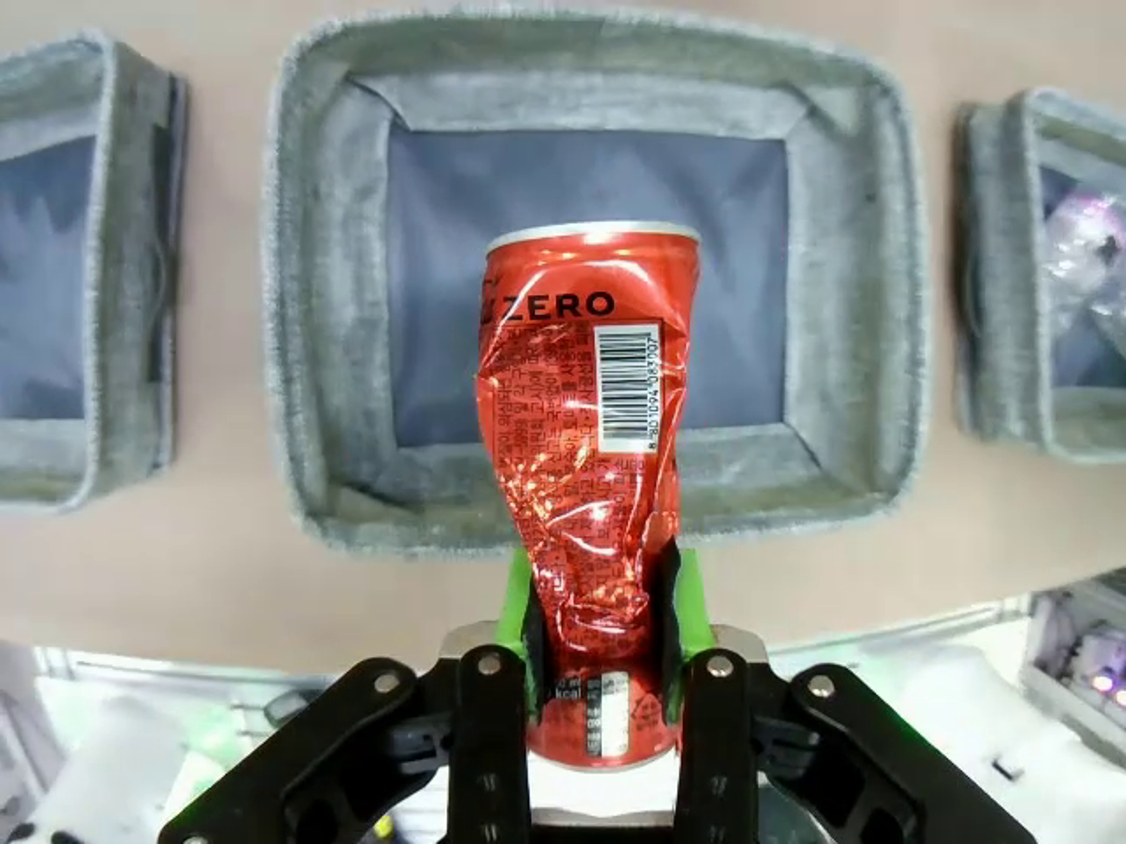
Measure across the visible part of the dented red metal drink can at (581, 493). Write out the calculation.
True size ~ 3.8 cm
Edges: (503, 491), (678, 497)
Size in pixels = sqrt((678 - 503)**2 + (497 - 491)**2) = 175 px
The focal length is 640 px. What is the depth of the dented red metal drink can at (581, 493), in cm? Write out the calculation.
Depth = focal length * true size / size in pixels = 640 * 3.8 / 175 = 13.9 cm
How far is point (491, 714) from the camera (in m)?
0.094
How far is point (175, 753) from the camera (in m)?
0.444
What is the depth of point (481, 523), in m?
0.282
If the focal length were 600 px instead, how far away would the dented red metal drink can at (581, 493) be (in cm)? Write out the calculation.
Depth = focal length * true size / size in pixels = 600 * 3.8 / 175 = 13.0 cm
